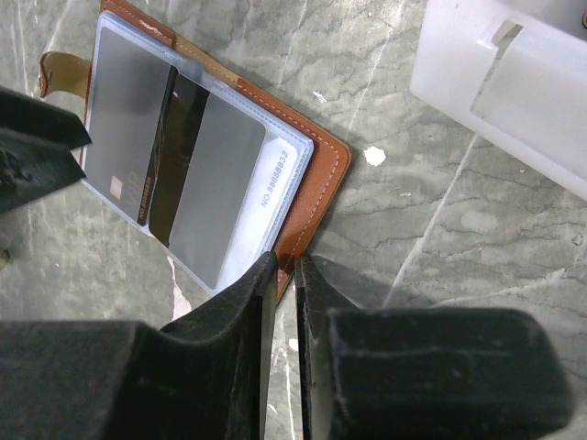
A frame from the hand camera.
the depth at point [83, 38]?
Approximately 20.2 cm.
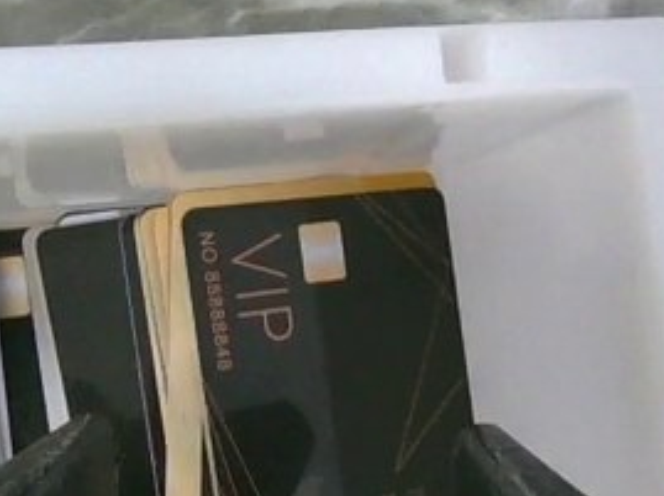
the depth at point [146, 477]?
Approximately 17.1 cm.
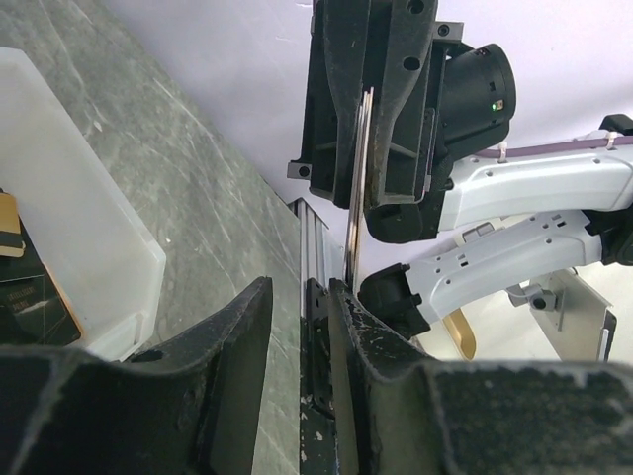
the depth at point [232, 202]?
Approximately 50.5 cm.
